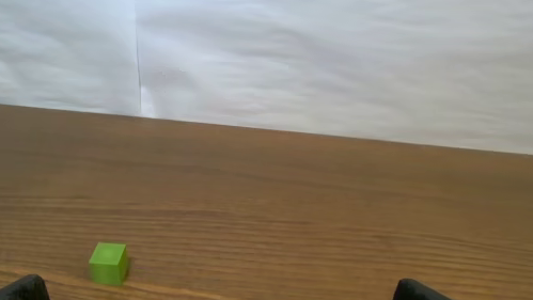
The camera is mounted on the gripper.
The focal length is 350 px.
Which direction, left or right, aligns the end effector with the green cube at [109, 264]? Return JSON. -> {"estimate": "left"}
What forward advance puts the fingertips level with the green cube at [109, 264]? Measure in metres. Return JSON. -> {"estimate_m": 0.144}
